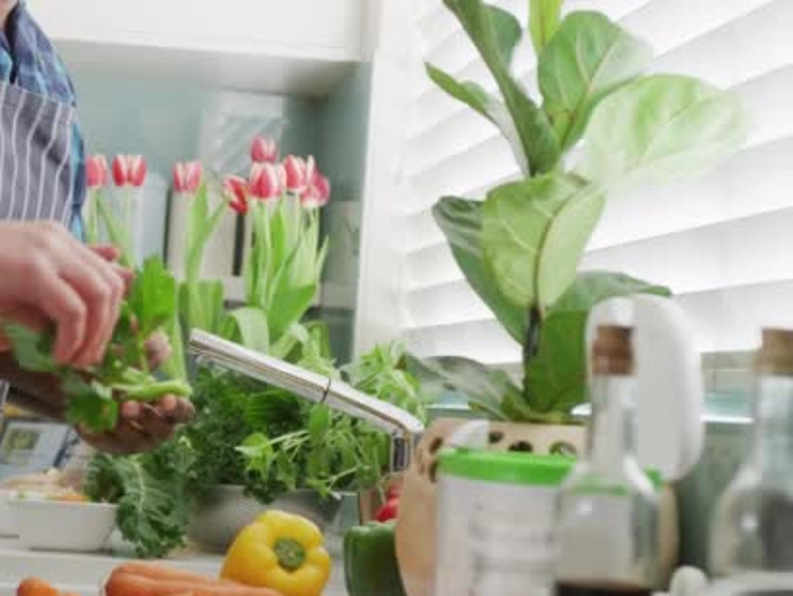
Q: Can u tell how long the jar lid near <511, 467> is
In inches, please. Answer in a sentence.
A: The span of the jar lid near <511, 467> along its longest direction is 5 inches.
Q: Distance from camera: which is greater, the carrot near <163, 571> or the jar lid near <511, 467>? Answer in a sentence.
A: Comparing the jar lid near <511, 467> and the carrot near <163, 571>, the more distant object is the carrot.
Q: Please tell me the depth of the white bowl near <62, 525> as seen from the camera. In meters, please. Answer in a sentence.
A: The z-distance from the camera to the white bowl near <62, 525> is 2.17 meters.
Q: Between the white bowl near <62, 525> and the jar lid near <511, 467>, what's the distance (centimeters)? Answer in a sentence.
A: The actual distance between the white bowl near <62, 525> and the jar lid near <511, 467> is close to 98 centimeters.
